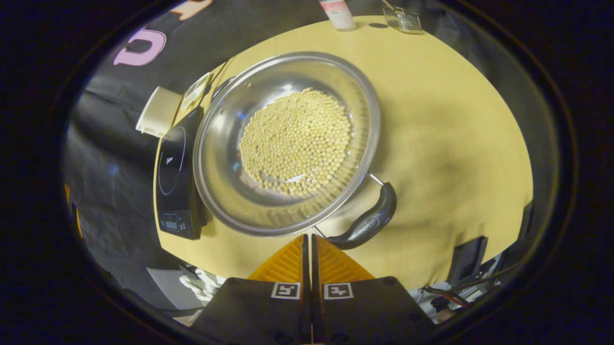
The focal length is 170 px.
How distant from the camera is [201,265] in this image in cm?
32.1

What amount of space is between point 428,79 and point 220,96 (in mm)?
365

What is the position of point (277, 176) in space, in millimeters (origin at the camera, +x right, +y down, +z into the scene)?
(-45, 7, 243)

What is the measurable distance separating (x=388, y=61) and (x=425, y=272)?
40.2 cm

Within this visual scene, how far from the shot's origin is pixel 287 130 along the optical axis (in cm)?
24.7

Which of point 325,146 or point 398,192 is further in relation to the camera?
point 325,146

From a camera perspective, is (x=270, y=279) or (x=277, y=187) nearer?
(x=270, y=279)

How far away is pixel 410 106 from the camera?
190mm

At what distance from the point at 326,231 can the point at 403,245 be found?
10.9cm

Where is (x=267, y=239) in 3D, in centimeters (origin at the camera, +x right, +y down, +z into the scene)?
(-6.7, 12.8, 24.9)

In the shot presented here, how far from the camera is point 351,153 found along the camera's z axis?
0.204 m

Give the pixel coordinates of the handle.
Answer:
(366,223)

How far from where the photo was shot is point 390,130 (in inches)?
7.83

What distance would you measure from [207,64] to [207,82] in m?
0.111

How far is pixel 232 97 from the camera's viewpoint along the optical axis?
0.243 meters

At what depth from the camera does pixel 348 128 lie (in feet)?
0.695

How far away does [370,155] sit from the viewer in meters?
0.141

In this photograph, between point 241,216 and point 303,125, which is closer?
point 241,216
